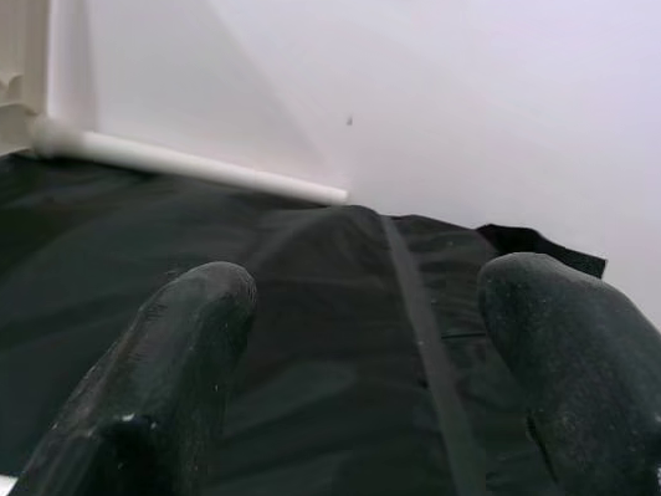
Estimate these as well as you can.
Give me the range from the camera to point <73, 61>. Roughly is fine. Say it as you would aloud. Sixty centimetres.
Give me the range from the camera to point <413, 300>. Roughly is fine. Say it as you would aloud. Thirty-seven centimetres.
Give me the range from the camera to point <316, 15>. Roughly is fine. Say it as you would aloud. Fifty-eight centimetres.
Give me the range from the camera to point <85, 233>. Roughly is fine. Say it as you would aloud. Thirty-seven centimetres.
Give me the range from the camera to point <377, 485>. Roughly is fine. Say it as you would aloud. Nineteen centimetres.
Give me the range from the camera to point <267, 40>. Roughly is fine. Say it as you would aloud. Fifty-nine centimetres.
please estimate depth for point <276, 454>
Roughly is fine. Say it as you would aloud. Nineteen centimetres.
